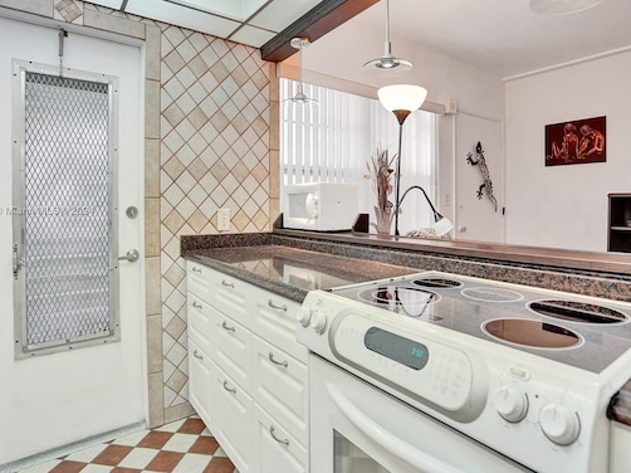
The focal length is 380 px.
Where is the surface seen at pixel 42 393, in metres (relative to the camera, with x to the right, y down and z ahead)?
(-1.30, 0.74, 1.97)

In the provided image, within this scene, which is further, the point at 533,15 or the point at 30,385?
the point at 533,15

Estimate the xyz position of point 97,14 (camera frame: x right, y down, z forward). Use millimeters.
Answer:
(-1075, -1103, 1892)

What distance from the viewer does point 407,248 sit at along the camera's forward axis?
1.62m

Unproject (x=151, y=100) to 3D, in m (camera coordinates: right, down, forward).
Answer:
(-0.87, -0.74, 2.06)

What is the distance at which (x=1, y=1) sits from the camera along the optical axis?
167 cm

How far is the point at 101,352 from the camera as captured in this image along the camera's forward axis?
6.88ft

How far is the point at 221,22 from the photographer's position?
2057 mm

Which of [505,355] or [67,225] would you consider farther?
[67,225]

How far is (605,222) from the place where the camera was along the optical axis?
11.8 feet

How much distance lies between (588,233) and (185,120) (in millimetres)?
3882

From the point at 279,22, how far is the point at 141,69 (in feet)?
2.60

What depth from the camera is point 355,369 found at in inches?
37.1

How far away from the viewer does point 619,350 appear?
0.68 metres

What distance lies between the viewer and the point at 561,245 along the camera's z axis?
400cm

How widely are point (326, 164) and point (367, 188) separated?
0.49 metres

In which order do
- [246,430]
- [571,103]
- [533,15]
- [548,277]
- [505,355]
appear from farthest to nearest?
[571,103]
[533,15]
[246,430]
[548,277]
[505,355]

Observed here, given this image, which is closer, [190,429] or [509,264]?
[509,264]

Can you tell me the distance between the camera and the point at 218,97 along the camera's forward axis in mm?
2270

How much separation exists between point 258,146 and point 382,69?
37.3 inches

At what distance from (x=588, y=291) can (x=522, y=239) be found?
3.61m

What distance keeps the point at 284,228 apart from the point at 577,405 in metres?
2.07

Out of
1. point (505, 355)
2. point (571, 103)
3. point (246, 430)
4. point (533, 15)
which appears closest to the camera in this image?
point (505, 355)
